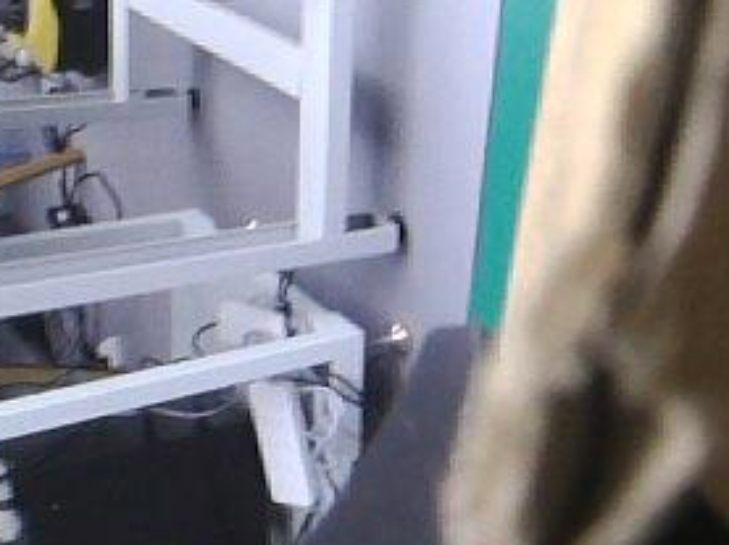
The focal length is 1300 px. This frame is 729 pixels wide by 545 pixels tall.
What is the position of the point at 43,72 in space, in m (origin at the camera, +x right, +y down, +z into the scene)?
(-1.085, -0.685, 4.511)

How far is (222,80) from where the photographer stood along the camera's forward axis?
3.586m

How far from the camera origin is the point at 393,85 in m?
2.688

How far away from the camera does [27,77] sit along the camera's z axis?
15.422ft

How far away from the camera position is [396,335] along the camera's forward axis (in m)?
2.808

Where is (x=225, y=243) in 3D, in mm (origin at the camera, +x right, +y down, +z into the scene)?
(-292, -64, 2808)

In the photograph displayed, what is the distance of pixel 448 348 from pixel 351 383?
2.617 meters

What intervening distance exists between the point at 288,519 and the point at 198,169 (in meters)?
1.303

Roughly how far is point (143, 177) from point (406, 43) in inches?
71.52

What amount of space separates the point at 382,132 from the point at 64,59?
2.008 m

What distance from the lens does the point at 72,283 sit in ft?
8.065

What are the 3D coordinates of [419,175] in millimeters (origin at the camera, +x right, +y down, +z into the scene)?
(110, -196, 2644)

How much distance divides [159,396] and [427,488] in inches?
100.93

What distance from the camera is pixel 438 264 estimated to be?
261.2 cm

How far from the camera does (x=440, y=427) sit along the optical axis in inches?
3.94

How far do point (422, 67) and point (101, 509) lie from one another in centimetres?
105.5

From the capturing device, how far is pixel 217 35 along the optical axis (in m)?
3.317

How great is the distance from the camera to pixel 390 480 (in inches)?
3.62
